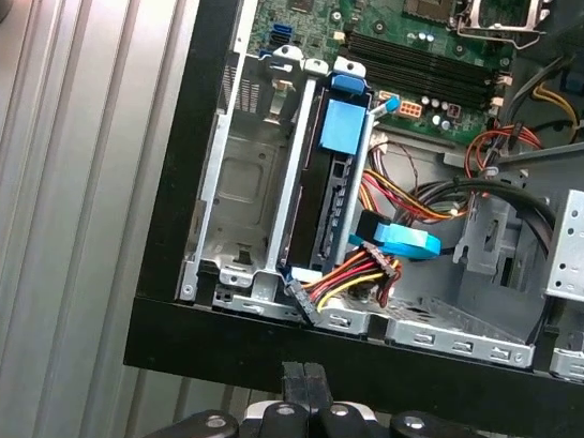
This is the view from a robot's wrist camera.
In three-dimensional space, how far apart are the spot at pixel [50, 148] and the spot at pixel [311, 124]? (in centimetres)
25.6 cm

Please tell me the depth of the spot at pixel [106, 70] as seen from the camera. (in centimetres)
36.5 cm

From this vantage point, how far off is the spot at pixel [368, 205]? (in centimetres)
31.8 cm

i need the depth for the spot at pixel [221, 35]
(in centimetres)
20.3 cm

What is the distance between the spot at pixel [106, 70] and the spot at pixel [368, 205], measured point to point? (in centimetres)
25.5 cm

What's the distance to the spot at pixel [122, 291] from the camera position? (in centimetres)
37.4 cm

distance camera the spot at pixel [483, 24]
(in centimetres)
37.4 cm

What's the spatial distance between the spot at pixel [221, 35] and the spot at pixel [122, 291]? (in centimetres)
25.9 cm

